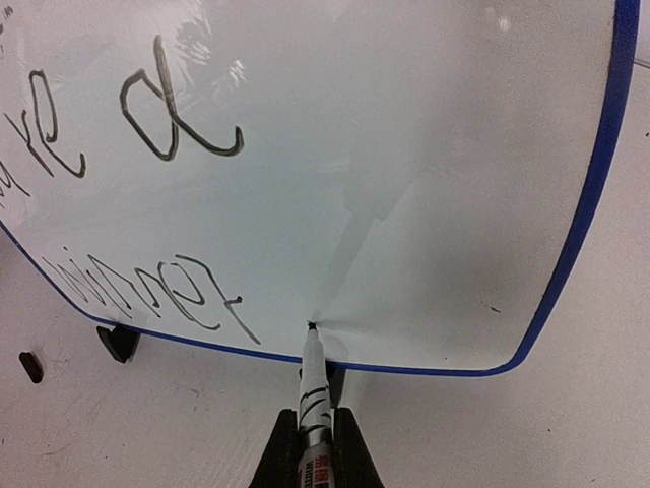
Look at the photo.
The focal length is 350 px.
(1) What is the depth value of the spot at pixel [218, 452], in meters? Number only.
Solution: 0.179
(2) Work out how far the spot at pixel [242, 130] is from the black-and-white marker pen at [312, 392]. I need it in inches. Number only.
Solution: 3.1
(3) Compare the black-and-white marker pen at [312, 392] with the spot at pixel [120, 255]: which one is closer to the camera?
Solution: black-and-white marker pen at [312, 392]
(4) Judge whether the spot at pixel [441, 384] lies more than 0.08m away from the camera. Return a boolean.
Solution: true
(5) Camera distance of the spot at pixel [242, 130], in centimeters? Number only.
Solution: 8.5
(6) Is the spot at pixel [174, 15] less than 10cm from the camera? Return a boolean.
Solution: true
